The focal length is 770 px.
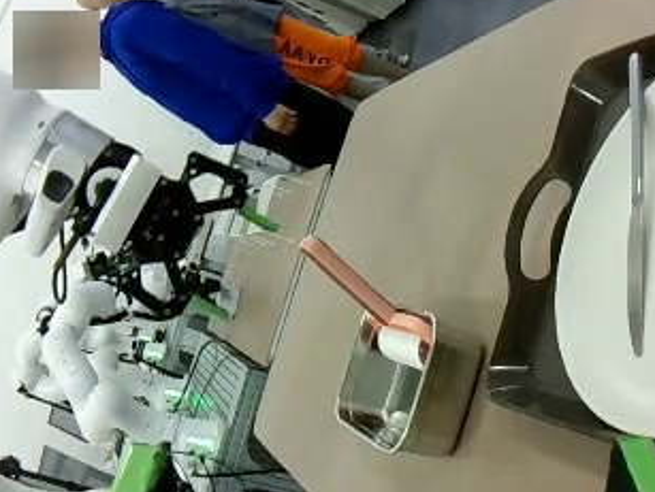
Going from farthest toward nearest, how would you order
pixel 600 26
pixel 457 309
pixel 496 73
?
pixel 496 73 → pixel 457 309 → pixel 600 26

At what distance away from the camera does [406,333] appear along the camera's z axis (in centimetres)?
69.9

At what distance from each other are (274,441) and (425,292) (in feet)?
1.44

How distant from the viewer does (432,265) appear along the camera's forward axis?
81.9 centimetres

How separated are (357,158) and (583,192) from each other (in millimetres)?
684

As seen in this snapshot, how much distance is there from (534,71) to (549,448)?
39.1 cm

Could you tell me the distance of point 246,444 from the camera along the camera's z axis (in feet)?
7.14

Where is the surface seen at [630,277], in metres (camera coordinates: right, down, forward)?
(0.196, 0.021, 0.476)

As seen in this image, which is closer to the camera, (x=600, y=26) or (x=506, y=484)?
(x=506, y=484)

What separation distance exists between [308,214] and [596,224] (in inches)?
67.59

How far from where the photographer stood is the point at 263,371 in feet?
7.20

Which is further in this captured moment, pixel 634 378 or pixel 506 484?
pixel 506 484

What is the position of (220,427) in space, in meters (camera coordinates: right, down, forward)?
(-0.318, 0.528, 2.218)

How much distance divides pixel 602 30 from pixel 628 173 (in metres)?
0.20

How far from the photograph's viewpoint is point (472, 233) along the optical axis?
0.76 m

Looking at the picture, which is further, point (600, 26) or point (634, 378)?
point (600, 26)

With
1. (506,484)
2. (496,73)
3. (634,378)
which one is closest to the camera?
(634,378)

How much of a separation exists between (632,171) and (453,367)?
0.760ft

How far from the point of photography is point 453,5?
358.2cm

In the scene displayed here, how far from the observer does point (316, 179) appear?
227.7cm

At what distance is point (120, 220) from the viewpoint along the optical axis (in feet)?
1.90

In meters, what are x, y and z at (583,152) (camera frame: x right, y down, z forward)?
(0.204, -0.076, 0.596)

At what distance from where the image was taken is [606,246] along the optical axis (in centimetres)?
51.2
